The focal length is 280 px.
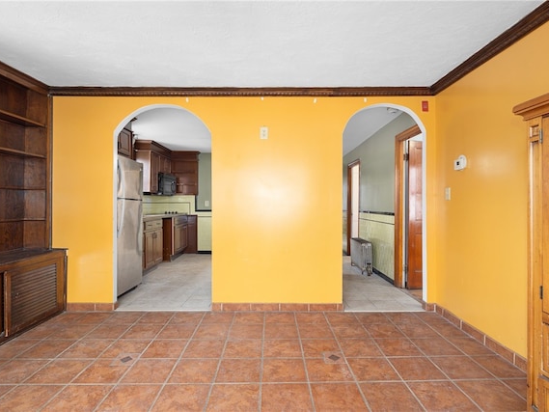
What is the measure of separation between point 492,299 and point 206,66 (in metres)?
3.24

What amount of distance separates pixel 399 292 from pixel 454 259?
1.17 metres

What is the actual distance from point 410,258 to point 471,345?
5.64 ft

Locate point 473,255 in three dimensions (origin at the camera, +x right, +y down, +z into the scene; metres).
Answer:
(1.82, 0.45, 2.55)

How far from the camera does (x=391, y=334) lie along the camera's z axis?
2592 mm

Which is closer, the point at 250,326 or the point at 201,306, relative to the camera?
the point at 250,326

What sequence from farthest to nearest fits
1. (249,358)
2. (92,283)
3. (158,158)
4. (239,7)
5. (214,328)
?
(158,158), (92,283), (214,328), (249,358), (239,7)

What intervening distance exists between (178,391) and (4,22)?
9.31 feet

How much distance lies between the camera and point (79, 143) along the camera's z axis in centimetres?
323

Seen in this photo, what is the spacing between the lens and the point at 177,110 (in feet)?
12.8

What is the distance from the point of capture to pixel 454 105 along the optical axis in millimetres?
2816

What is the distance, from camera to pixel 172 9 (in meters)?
1.89

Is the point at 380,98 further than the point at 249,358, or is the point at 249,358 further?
the point at 380,98

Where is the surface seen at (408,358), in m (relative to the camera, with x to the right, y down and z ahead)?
(1.05, 1.20, 2.19)

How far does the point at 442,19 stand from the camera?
77.6 inches

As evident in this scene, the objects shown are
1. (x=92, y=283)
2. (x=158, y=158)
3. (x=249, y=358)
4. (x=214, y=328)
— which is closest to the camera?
(x=249, y=358)

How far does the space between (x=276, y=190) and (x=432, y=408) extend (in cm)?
227

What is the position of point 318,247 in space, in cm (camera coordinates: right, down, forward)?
(51, 47, 320)

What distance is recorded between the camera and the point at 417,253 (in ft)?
13.2

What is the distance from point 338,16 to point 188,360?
9.01ft

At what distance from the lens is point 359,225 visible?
231 inches

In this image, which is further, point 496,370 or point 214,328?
point 214,328

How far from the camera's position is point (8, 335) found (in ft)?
8.16
